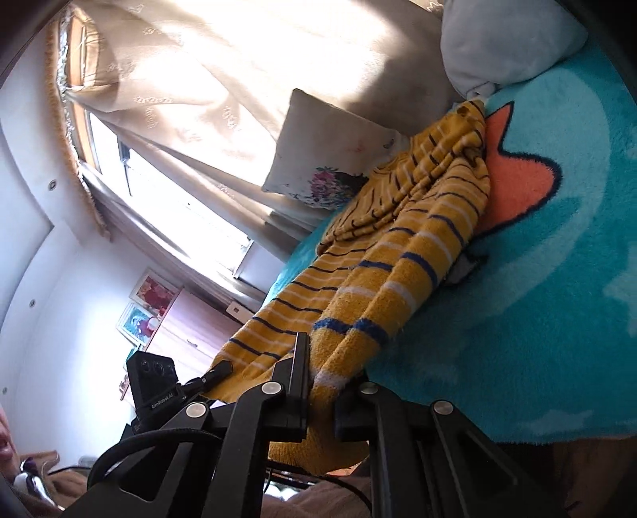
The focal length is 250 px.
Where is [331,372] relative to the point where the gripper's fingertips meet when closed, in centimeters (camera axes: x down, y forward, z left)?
(0.1, -4.0, -0.5)

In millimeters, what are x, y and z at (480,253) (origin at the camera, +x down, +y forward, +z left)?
(-18, 172, -139)

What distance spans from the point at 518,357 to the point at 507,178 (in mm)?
169

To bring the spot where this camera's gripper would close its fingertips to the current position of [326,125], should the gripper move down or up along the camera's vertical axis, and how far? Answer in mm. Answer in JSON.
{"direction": "up", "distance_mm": 360}

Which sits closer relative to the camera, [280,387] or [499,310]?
[280,387]

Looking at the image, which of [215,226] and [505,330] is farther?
[215,226]

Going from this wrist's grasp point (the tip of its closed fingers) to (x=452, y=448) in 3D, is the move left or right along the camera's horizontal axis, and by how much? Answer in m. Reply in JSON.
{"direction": "right", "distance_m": 0.037}

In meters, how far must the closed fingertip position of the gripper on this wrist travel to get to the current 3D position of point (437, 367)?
0.098

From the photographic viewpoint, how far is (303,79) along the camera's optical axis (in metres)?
0.459

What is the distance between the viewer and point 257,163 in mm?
710

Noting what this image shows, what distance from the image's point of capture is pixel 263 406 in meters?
0.070

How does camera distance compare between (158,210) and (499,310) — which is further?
(158,210)

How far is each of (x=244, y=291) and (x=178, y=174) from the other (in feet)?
3.176

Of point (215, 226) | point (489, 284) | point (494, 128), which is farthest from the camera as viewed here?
point (215, 226)

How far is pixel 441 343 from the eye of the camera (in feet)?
0.543

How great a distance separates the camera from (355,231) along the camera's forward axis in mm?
371

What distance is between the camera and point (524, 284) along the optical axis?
119 mm

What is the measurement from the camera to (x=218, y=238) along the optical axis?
1505 millimetres

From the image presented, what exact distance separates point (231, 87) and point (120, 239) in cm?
225.4

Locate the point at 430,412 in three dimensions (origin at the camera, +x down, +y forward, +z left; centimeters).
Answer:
(4.6, 6.6, -3.9)

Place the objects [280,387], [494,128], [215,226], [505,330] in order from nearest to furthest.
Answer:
[280,387] → [505,330] → [494,128] → [215,226]

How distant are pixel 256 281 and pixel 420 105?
1.396m

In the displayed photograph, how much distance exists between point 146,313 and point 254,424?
7.946ft

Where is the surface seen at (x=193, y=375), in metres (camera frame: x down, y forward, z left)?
(0.826, 1.705, 0.998)

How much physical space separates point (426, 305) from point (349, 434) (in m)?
0.163

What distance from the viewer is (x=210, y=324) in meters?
1.911

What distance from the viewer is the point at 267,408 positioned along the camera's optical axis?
0.072 m
